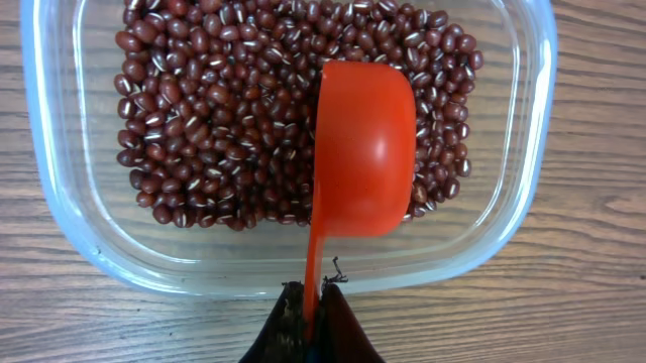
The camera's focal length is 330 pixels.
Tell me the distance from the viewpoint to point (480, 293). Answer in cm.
22cm.
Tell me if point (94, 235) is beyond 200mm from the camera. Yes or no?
No.
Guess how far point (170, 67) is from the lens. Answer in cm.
12cm.
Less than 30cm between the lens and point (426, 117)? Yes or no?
Yes.
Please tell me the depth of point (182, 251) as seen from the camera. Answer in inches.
7in.
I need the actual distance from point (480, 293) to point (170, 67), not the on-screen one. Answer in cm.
22cm.
